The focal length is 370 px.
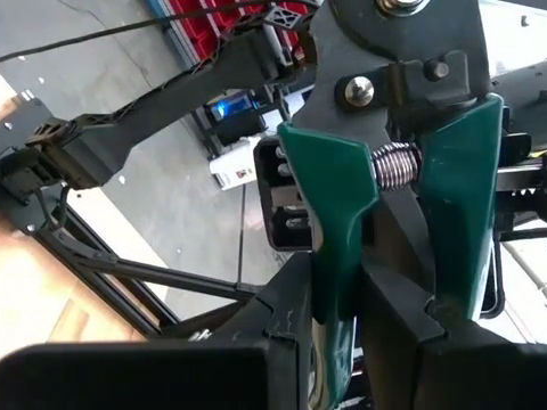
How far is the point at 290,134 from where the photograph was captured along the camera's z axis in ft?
0.288

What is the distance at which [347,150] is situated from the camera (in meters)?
0.087

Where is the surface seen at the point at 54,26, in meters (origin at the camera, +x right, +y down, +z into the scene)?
(-1.302, -1.064, 2.290)

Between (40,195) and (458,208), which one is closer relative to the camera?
(458,208)

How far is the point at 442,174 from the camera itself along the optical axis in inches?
3.58

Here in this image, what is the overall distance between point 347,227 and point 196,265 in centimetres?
290.9

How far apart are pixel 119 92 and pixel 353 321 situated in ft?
9.974

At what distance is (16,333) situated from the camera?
459 mm

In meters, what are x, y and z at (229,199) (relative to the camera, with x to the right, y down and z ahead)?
(-0.484, -0.058, 4.219)

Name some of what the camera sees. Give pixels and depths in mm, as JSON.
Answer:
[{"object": "pruning shears", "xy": [390, 228], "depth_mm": 113}]

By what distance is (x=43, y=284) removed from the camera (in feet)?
1.706

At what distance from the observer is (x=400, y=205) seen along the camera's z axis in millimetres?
112

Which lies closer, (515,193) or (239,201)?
(515,193)

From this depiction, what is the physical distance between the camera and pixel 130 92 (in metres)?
2.936

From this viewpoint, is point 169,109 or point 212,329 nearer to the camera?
point 169,109

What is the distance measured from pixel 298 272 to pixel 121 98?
9.872ft

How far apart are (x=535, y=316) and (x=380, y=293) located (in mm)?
3569

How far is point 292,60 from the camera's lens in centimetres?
47.1
